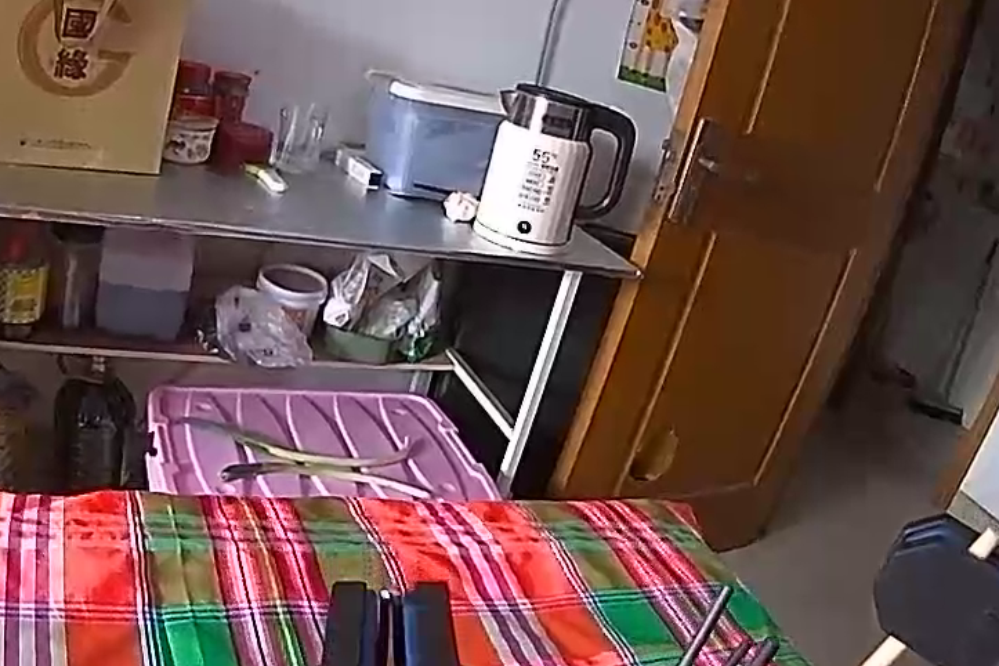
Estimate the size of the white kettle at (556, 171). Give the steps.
True span ≈ 24.0 cm
Edges: (540, 252), (572, 96)
Span in pixels = √((572 - 540)² + (252 - 96)²) = 159 px
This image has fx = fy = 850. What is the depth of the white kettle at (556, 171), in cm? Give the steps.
Depth = focal length · true span / span in pixels = 850 · 24.0 / 159 = 128.3 cm
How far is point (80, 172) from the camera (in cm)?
114.2
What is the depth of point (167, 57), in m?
1.127
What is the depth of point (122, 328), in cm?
142.4
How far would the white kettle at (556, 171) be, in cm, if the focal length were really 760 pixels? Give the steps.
Depth = focal length · true span / span in pixels = 760 · 24.0 / 159 = 114.7 cm
